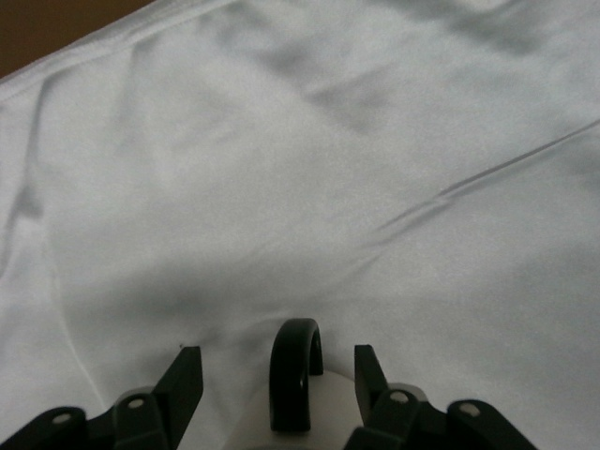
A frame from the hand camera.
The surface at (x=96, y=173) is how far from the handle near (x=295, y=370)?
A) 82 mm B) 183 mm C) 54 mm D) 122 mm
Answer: B
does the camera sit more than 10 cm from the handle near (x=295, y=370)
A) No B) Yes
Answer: B
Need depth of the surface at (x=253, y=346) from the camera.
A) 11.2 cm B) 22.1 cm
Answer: B
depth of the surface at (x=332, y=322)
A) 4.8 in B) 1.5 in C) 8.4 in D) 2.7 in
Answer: C
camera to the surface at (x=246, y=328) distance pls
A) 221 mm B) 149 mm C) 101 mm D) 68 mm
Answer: A
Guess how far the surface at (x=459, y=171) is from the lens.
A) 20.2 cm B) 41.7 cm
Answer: A
